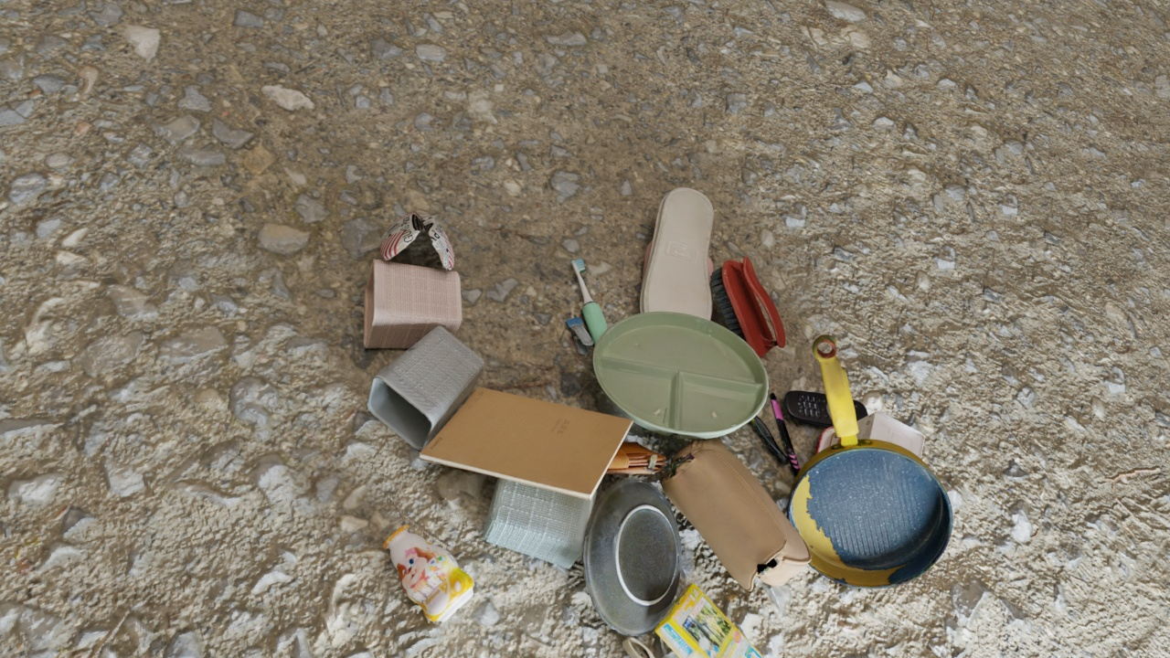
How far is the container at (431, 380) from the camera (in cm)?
102.0
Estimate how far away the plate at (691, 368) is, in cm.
109.3
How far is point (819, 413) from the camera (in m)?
1.202
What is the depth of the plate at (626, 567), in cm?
97.6
